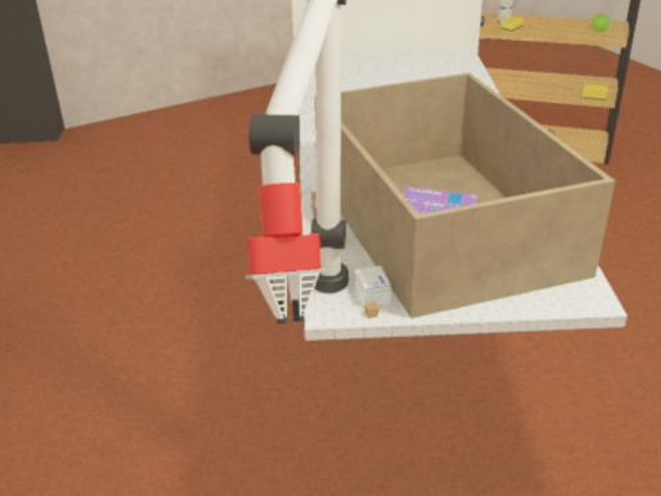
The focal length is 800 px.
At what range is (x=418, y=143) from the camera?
6.615 ft

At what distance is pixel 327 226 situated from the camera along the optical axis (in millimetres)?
1516

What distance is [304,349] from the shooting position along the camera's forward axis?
7.922ft

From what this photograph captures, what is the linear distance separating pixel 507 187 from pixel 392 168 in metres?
0.305

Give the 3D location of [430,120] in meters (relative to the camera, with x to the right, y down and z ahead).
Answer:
(0.249, -0.316, 1.993)

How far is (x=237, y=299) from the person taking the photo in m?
2.636

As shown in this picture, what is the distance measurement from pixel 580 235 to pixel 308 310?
0.541 meters

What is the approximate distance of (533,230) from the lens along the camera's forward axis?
1490mm

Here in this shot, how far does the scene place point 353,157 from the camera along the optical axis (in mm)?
1668

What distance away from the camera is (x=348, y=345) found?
242.7 cm

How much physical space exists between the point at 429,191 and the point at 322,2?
67.8 centimetres

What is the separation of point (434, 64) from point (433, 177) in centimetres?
80.2

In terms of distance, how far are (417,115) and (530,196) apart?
1.947ft

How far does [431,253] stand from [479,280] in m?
0.132

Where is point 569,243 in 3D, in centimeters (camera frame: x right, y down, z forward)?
(46.0, -0.8, 153.8)

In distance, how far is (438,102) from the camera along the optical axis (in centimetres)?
197.2

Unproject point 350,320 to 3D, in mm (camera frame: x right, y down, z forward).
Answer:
(39, 138, 1507)

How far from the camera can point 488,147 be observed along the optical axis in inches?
75.63
